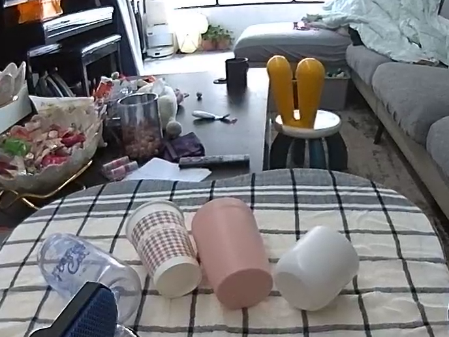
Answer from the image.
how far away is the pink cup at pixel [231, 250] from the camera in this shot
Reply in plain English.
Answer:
Close to 387 mm.
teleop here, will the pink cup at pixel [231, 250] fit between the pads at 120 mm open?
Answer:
Yes
